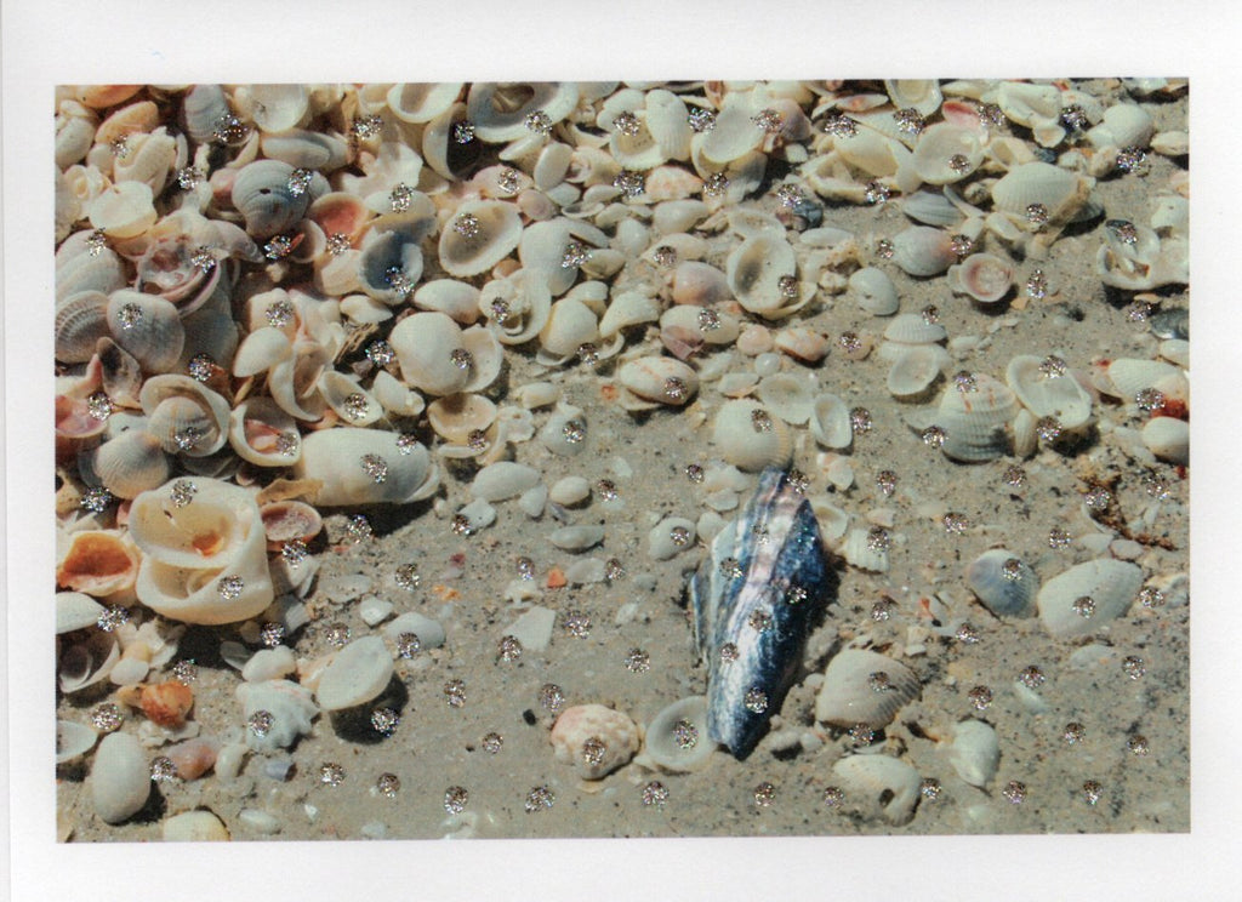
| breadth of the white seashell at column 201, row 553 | 1.5 inches |
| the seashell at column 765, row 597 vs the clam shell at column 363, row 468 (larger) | The seashell |
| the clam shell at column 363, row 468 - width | 0.8 inches |
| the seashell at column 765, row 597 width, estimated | 1.3 inches |
